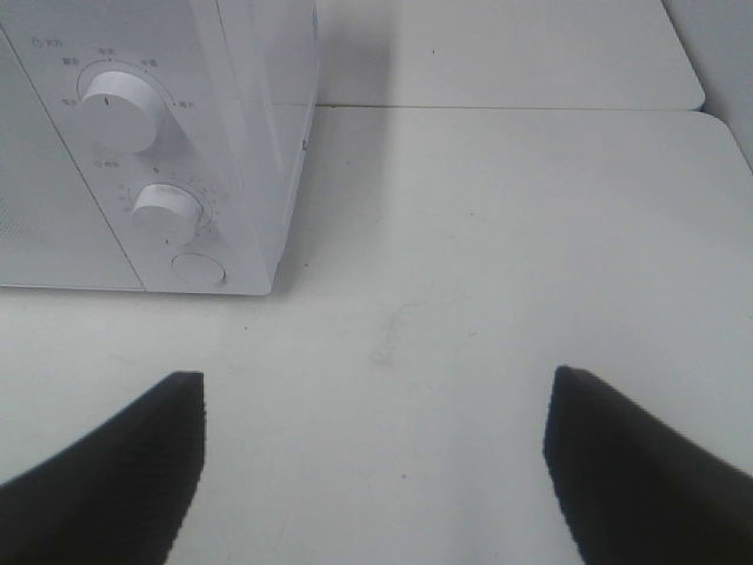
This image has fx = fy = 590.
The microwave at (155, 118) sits 0.227 meters from the gripper's fingertips.
